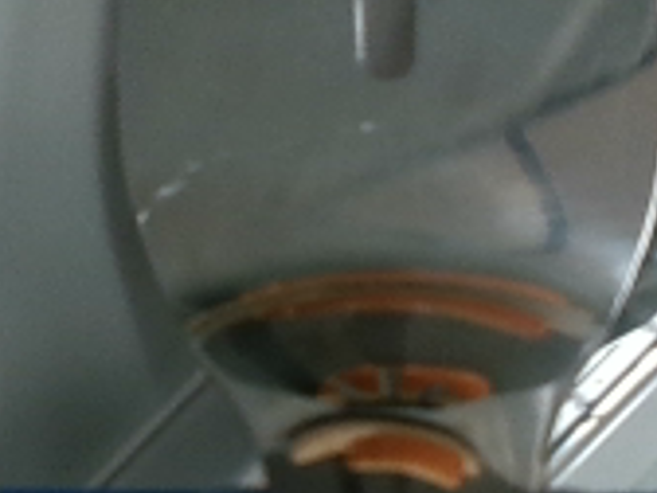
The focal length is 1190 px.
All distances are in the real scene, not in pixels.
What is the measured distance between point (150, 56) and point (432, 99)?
2.5 centimetres

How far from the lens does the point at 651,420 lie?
0.271 metres

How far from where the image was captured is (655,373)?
27.1cm

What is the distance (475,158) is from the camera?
10.2cm

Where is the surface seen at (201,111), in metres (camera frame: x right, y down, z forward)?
(-0.011, -0.012, 0.104)

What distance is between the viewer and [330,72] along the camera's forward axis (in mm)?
103

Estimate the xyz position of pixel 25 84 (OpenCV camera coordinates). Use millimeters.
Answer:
(-27, -15, 109)

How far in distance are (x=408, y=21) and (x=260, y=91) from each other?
0.014 m

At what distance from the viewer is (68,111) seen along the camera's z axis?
0.109 metres

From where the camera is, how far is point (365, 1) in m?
0.103

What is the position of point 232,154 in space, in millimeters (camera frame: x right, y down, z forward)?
(-8, -8, 103)

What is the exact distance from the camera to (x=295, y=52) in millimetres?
103

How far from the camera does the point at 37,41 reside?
0.109 m

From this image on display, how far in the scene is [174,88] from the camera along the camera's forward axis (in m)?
0.104
